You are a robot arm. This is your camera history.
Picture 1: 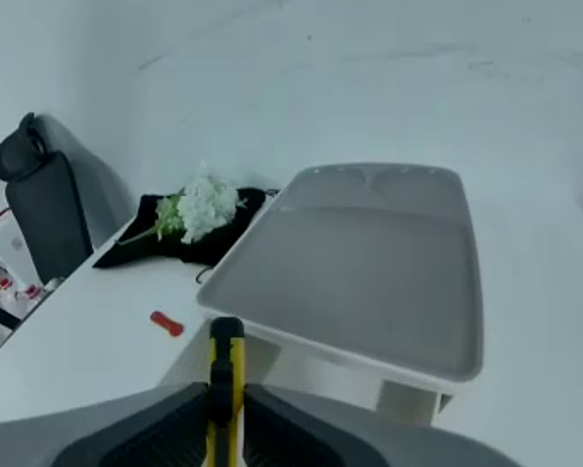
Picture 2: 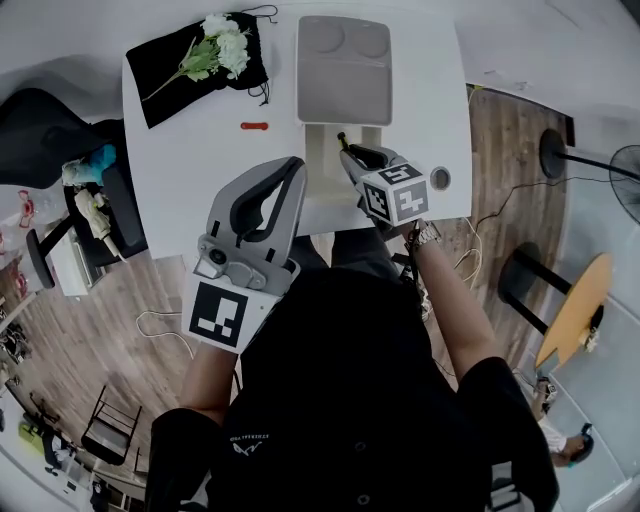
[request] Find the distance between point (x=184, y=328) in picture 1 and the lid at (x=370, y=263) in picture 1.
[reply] Around 0.221 m, point to point.
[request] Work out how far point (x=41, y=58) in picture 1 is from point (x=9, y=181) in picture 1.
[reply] Close to 0.488 m.
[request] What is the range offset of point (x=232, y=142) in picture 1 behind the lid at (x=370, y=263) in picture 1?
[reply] Point (x=232, y=142) in picture 1 is 0.247 m farther back.
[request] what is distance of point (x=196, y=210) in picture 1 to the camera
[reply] Somewhere near 0.355 m.
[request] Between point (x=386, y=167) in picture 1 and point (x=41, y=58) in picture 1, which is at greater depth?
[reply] Point (x=41, y=58) in picture 1.
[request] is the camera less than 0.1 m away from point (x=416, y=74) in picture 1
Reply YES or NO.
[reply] NO.
